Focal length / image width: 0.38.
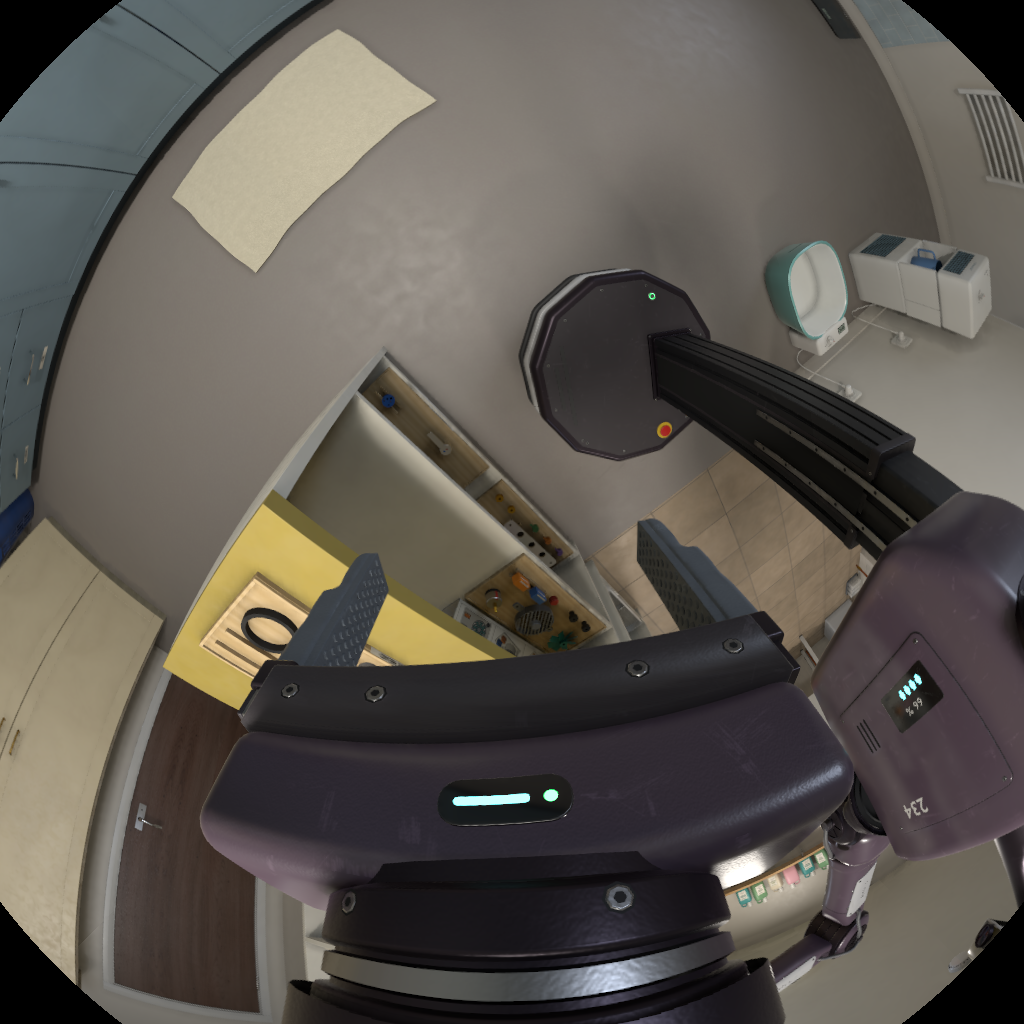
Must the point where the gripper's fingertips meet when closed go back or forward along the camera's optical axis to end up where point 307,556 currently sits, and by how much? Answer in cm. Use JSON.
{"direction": "forward", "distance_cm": 17.5}

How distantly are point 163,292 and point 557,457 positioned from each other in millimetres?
1464

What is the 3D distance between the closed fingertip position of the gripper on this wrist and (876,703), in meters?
0.351

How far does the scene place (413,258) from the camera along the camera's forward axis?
880mm

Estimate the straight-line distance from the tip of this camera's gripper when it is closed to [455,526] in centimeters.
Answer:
68.2

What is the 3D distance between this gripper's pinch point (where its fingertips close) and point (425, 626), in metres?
0.291

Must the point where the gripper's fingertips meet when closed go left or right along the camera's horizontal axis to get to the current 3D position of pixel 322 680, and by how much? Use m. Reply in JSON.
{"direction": "left", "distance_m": 0.039}

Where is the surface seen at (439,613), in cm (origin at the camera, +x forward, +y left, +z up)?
(43.7, 8.5, -11.8)

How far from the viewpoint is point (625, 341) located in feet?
2.810

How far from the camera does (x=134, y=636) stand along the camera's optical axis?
3.751ft

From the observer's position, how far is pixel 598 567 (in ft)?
5.359

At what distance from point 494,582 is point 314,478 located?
0.483 meters

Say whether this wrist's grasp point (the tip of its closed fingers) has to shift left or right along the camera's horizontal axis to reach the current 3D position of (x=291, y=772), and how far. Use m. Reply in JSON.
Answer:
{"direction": "left", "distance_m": 0.036}

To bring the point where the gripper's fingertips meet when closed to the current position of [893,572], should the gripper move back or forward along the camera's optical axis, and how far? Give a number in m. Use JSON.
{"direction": "forward", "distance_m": 0.029}

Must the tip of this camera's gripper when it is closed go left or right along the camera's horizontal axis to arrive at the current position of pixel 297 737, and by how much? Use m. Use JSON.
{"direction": "left", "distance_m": 0.039}

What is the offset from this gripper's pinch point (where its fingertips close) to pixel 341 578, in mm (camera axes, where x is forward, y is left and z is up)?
(196, 169, -47)

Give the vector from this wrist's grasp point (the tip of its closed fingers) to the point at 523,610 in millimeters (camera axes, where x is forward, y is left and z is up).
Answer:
(834, -32, -239)

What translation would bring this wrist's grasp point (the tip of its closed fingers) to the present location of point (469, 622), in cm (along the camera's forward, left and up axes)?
(79.0, 10.6, -26.1)

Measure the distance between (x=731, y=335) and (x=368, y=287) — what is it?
1203mm

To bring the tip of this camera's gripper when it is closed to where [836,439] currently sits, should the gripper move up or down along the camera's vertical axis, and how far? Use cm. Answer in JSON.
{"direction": "up", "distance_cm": 12.0}
